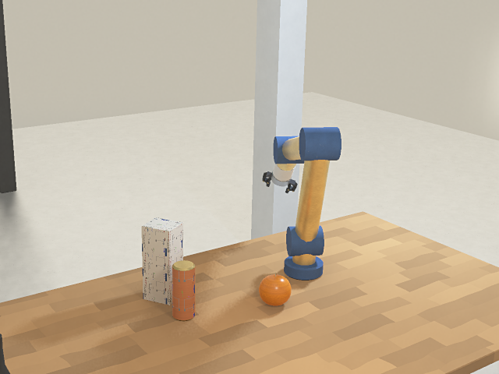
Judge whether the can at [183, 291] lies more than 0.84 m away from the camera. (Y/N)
Y

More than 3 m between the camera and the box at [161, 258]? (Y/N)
N

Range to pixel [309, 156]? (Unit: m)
1.80 m

